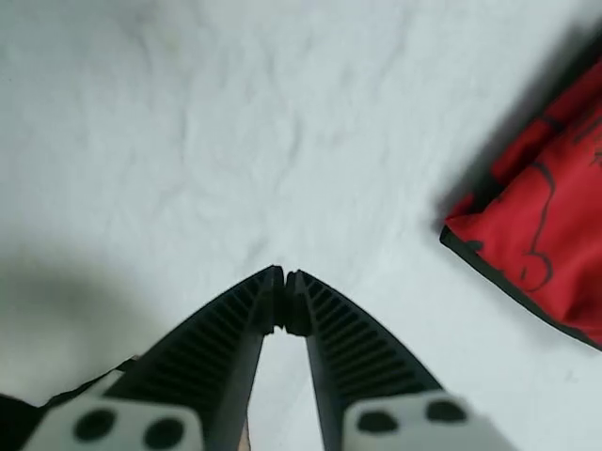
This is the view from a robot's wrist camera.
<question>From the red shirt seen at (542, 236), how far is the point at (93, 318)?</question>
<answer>26.3 centimeters</answer>
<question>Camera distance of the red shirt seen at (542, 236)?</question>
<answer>24.0 centimeters</answer>
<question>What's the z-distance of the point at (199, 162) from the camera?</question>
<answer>23.8 centimeters</answer>
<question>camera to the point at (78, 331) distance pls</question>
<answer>25.1 centimeters</answer>
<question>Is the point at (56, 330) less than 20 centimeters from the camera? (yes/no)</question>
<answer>no</answer>
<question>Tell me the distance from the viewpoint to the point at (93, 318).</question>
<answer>25.1 centimeters</answer>
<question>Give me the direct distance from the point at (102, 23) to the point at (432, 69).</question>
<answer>17.7 centimeters</answer>
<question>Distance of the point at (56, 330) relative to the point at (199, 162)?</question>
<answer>13.1 centimeters</answer>
